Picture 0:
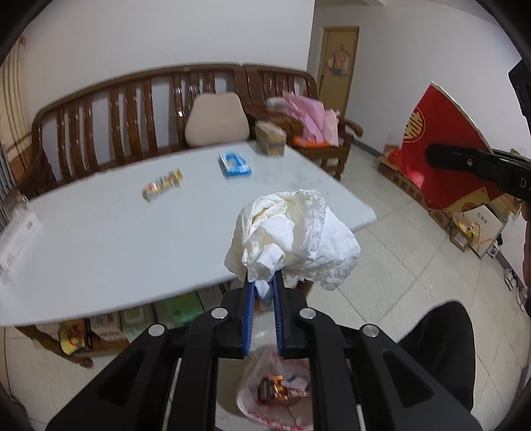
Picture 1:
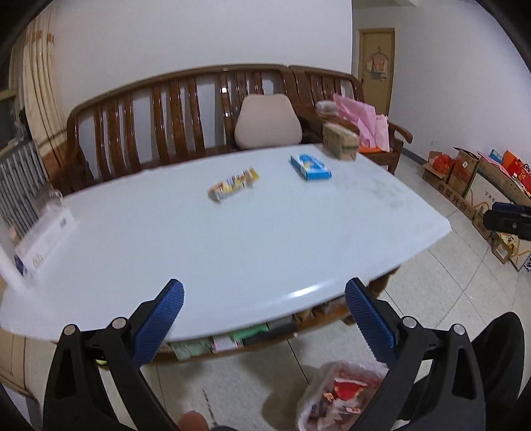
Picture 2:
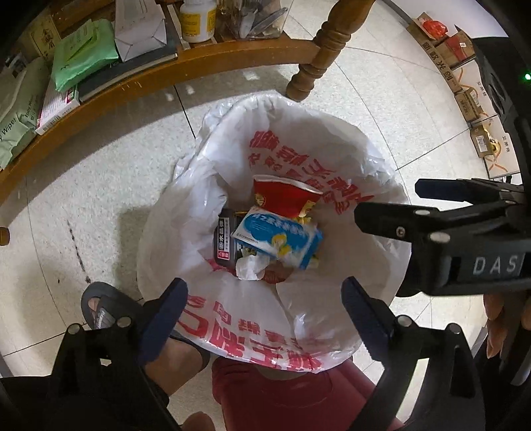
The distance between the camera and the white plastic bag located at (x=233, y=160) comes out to 7.5 in.
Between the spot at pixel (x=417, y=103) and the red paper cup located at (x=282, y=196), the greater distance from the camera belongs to the spot at pixel (x=417, y=103).
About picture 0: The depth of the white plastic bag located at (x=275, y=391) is 19.1 in.
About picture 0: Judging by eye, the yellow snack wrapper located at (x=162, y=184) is 16.4 in from the camera.
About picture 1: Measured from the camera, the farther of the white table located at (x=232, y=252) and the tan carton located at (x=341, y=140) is the tan carton.
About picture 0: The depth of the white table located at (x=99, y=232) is 12.2 in.
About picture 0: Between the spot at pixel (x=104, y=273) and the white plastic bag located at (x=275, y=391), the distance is 23.3 in.
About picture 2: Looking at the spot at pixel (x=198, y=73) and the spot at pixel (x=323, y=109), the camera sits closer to the spot at pixel (x=198, y=73).
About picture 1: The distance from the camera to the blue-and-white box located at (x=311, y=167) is 17.4 in.
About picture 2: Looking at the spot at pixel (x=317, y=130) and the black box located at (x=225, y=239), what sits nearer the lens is the spot at pixel (x=317, y=130).
